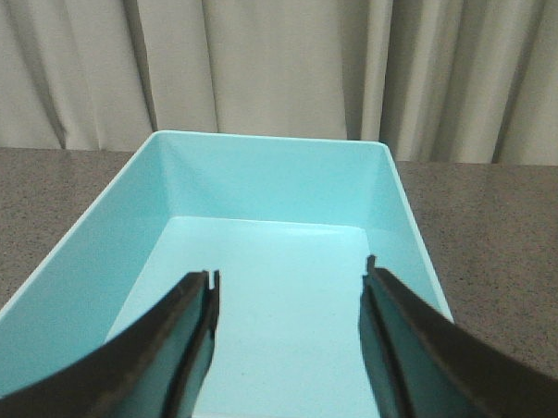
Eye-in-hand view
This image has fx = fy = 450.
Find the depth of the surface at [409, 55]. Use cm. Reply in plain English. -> The distance from the camera to the surface at [409, 55] is 61.3 centimetres.
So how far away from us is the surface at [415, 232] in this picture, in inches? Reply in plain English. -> The estimated depth of the surface at [415, 232] from the camera is 12.3 inches.
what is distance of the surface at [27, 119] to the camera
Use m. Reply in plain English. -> From the viewpoint of this photo, the surface at [27, 119] is 0.643 metres away.
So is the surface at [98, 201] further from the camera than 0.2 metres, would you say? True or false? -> True.
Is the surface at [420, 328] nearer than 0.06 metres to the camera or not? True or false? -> False.
